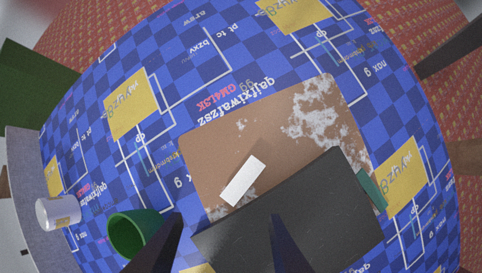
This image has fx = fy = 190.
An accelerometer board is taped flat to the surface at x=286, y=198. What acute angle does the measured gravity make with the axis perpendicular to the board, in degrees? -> 0°.
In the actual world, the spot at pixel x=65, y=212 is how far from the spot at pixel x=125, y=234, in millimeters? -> 197 millimeters.
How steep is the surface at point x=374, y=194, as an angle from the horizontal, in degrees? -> 0°.
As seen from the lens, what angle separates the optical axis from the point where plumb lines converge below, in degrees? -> 9°.
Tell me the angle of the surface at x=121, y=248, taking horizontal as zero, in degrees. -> 86°.
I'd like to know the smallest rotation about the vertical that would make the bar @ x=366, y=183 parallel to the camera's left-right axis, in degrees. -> 48°.
